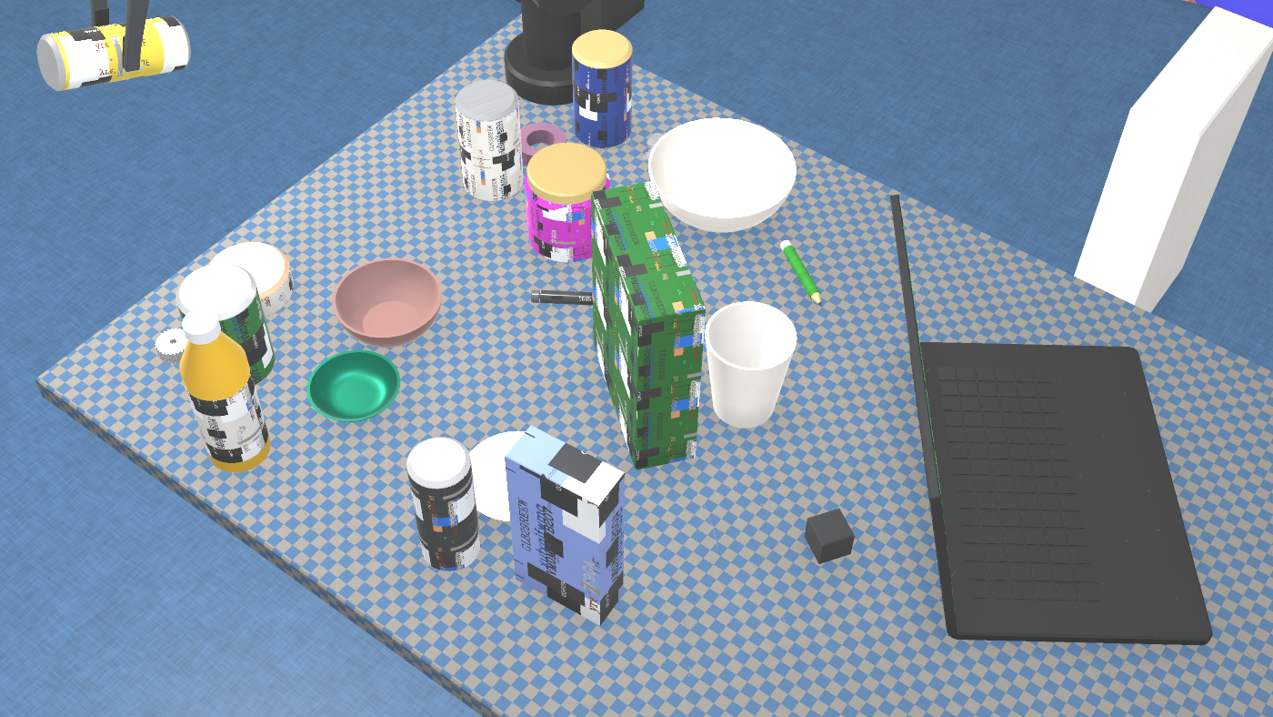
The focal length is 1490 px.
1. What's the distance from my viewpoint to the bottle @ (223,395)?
About 1.3 m from the camera.
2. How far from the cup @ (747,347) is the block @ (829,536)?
Roughly 0.2 m in a straight line.
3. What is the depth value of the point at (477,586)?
1.3 m, roughly.
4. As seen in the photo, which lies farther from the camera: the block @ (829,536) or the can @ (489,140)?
The can is further.
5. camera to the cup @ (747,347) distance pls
It's roughly 1.4 m from the lens.
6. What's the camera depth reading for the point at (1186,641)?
1.3 m.
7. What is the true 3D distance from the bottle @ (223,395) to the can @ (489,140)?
Just about 0.4 m.
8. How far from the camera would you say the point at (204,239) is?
The camera is 2.9 m from the point at (204,239).
